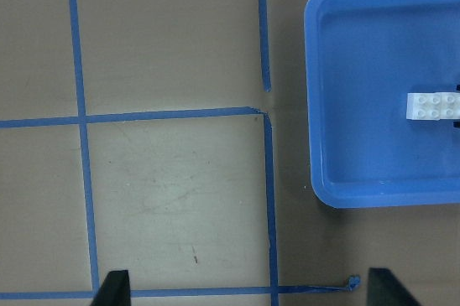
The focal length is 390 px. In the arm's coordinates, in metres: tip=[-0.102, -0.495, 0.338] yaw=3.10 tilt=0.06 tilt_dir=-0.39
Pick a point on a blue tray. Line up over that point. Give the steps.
Blue tray: at (387, 39)
Going straight down, the gripper lands at: (245, 154)
Offset right in the picture ~ 0.176 m
Offset up in the picture ~ 0.144 m
Picture right, in the arm's axes = (cos(yaw), sin(yaw)) = (cos(3.10), sin(3.10)) = (-0.999, 0.042)
Picture up, in the arm's axes = (-sin(yaw), cos(yaw)) = (-0.042, -0.999)
Move = offset right * picture right + offset up * picture up = 0.176 * (-0.999, 0.042) + 0.144 * (-0.042, -0.999) = (-0.182, -0.136) m
Target = tip + move = (-0.102, -0.495) + (-0.182, -0.136) = (-0.284, -0.631) m
Length of the move = sqrt((-0.182)**2 + (-0.136)**2) = 0.227 m
Lined up to begin with (within 0.02 m)? 0.227 >= 0.02, so no
